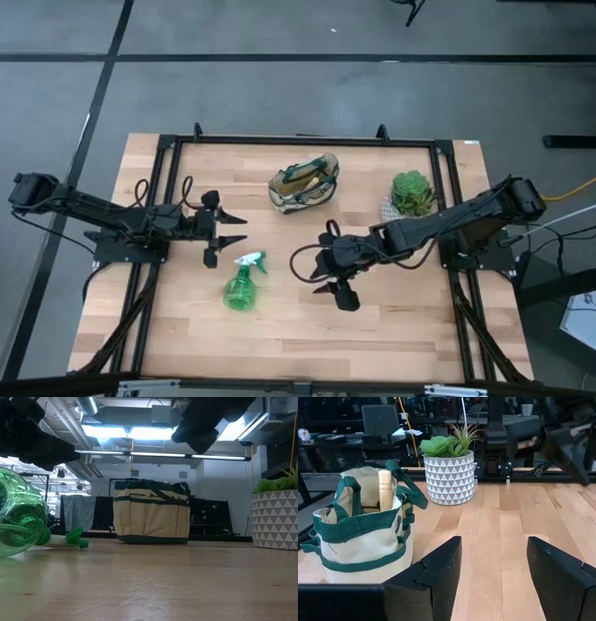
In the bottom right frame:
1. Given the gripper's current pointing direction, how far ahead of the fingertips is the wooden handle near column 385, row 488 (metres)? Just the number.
0.176
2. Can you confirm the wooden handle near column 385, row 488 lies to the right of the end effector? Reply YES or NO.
NO
